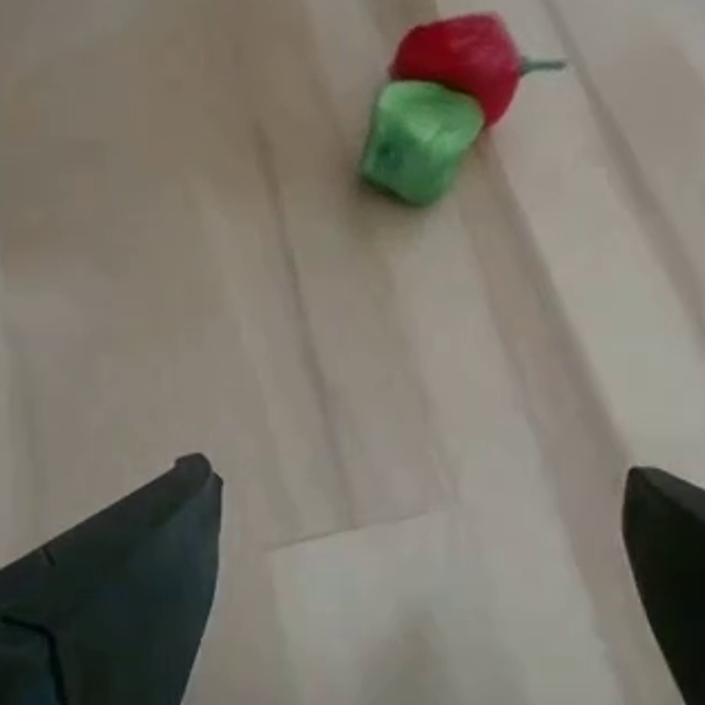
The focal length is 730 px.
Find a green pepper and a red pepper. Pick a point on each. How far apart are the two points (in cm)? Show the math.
Green pepper: pixel (429, 119), depth ≈ 18.8 cm
Red pepper: pixel (458, 52), depth ≈ 20.2 cm
Difference in the image plane ≈ 2.6 cm
Depth difference = 20.2 - 18.8 = 1.4 cm
Distance = √(difference in the image plane² + depth difference²) = √(2.6² + 1.4²) = 3.0 cm
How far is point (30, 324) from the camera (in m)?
0.164
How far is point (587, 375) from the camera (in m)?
0.190
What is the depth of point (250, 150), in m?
0.200
